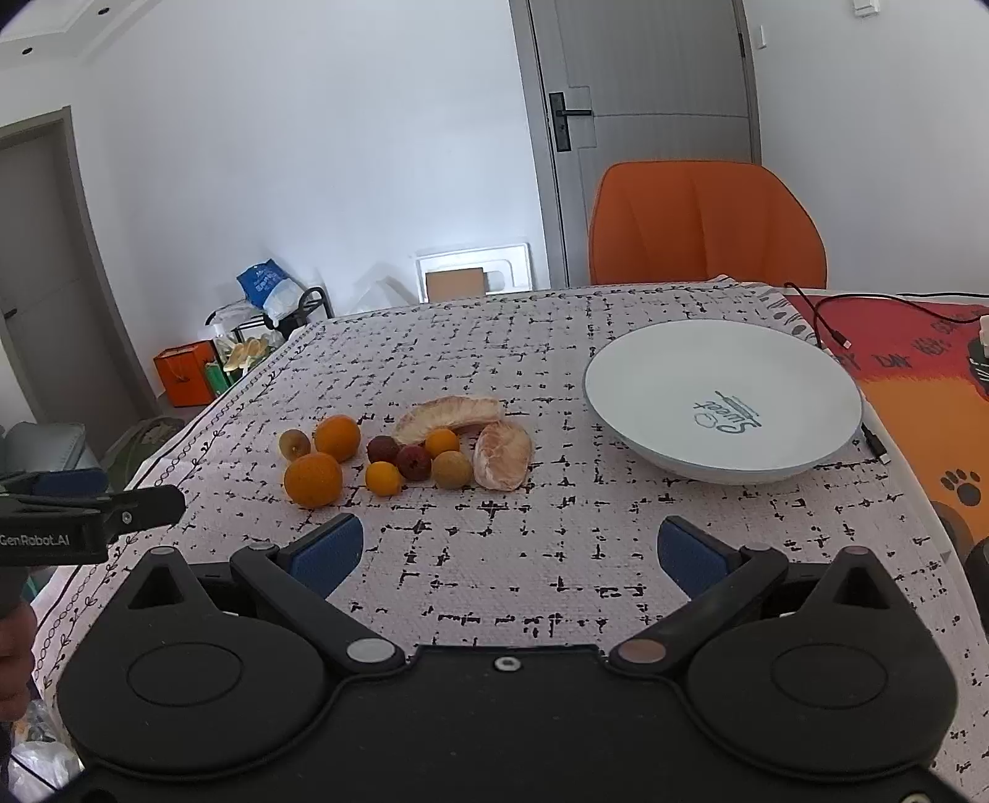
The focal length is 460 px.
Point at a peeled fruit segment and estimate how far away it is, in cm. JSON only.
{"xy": [502, 453], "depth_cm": 30.4}
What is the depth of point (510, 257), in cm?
174.0
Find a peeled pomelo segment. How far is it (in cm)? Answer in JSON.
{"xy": [448, 411], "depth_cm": 35.0}
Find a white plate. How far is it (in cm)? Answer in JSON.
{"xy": [726, 403], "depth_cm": 32.5}
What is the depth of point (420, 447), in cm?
31.6
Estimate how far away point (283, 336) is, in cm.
190.0
